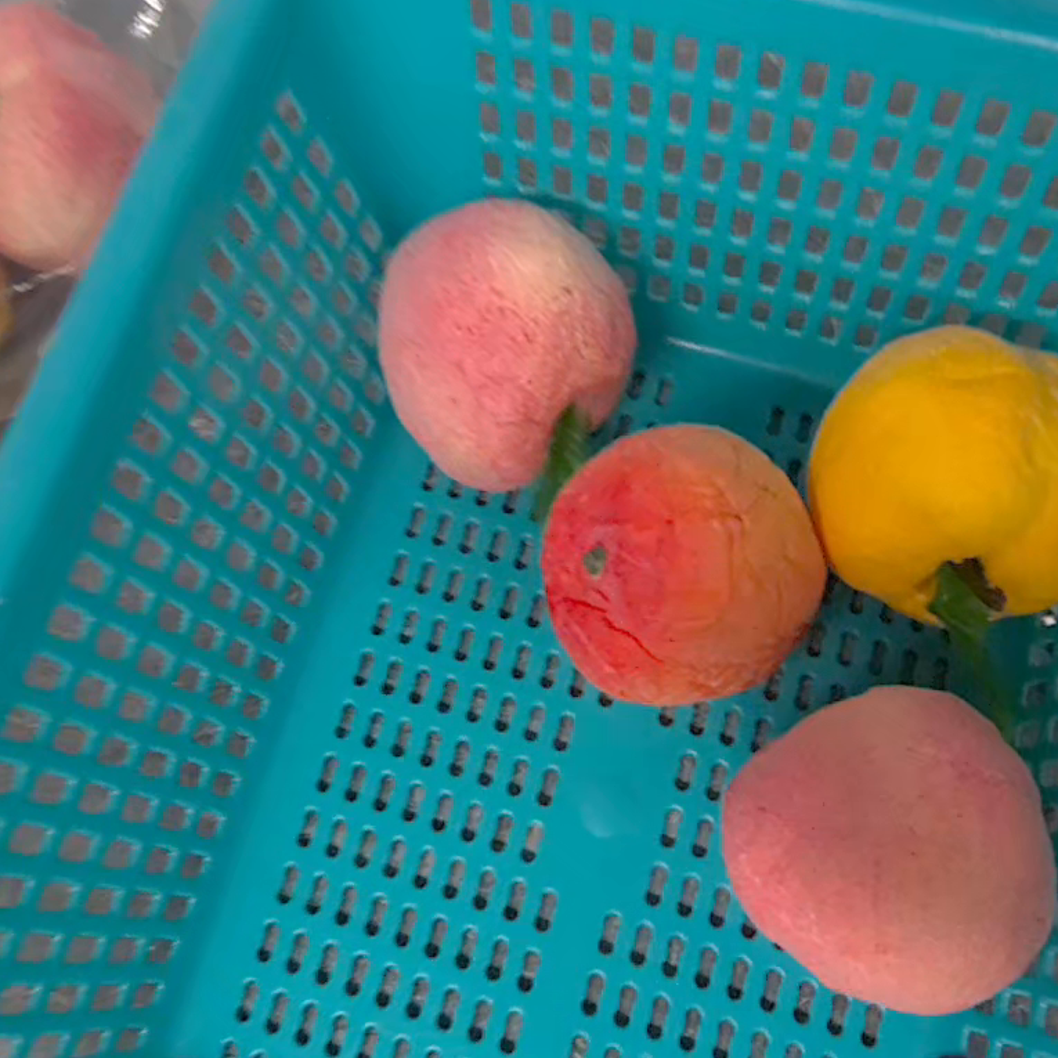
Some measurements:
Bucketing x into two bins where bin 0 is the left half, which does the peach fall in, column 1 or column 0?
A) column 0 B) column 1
B) column 1
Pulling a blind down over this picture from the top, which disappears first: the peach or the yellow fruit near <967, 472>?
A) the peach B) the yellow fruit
B) the yellow fruit
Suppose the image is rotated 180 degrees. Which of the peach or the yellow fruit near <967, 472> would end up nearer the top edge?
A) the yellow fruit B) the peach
B) the peach
